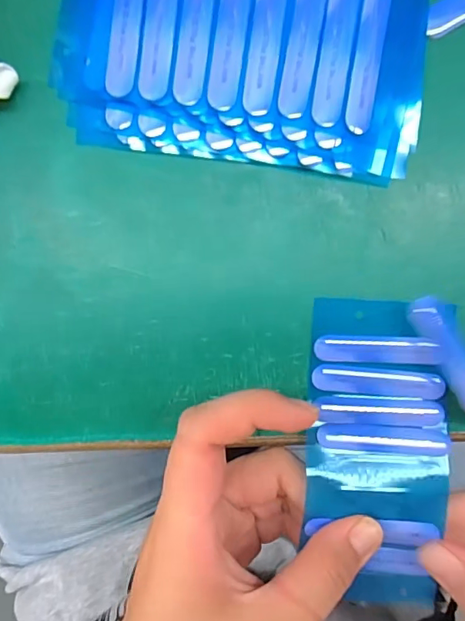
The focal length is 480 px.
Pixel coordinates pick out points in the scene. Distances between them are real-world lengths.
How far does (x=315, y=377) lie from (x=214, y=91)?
0.11 meters

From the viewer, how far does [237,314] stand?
0.18 meters

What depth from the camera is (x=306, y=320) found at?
0.18 meters

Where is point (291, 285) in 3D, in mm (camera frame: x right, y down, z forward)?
(22, -8, 181)

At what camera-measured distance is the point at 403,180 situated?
182 millimetres

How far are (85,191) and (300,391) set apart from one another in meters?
0.11

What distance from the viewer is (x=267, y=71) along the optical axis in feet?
0.55

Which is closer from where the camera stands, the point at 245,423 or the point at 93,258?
the point at 245,423

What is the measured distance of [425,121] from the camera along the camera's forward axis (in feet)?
0.59

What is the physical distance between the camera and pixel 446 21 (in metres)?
0.18

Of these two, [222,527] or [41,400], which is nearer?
[222,527]

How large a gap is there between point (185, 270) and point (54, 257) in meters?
0.05

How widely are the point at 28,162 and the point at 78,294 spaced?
0.05 meters

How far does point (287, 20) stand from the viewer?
16.9 cm

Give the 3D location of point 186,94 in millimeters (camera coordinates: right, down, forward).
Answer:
(-16, -71, 169)

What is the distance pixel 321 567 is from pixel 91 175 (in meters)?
0.16

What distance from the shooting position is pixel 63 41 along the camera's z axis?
17.5 cm

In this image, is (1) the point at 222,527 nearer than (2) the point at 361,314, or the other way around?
(1) the point at 222,527

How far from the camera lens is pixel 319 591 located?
153 mm

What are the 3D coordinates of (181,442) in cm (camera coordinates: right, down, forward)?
(-1.7, 4.4, 15.3)

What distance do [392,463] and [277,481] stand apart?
0.04 m
